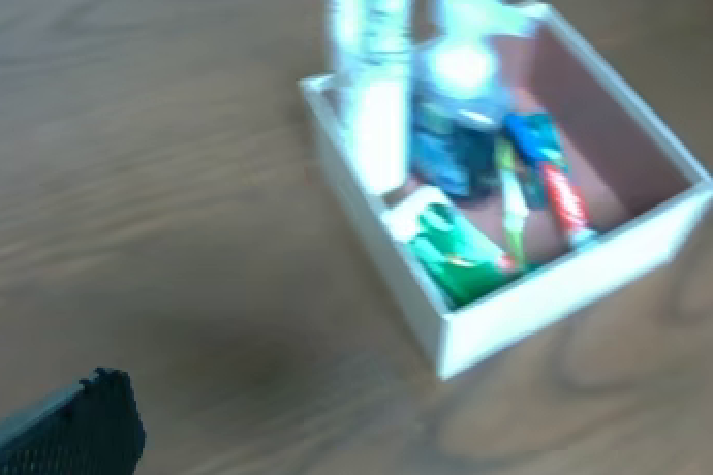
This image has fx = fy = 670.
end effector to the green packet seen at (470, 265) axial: 29 cm.
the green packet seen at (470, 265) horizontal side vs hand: Right.
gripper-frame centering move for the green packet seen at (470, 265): 2 cm to the right / 18 cm down.
